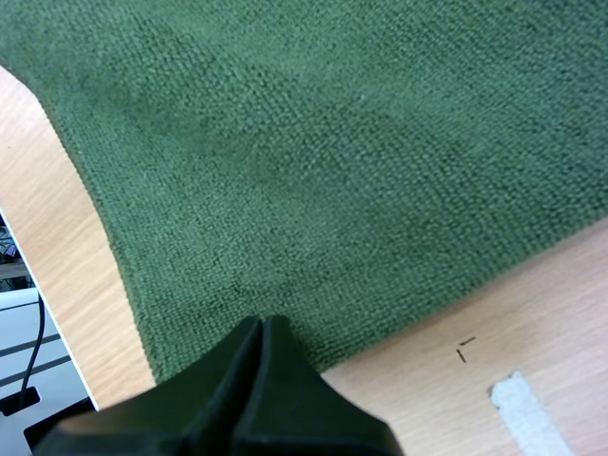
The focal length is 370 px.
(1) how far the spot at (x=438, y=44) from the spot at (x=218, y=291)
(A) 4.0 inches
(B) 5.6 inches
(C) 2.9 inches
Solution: A
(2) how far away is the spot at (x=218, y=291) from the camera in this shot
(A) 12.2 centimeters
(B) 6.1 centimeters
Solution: A
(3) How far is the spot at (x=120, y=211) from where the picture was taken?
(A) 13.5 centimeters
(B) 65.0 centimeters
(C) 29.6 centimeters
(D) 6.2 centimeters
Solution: A
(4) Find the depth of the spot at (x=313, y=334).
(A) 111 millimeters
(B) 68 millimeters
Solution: A
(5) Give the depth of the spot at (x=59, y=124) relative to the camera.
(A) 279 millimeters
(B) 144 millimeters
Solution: B
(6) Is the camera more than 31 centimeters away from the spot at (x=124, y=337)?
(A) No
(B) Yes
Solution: A
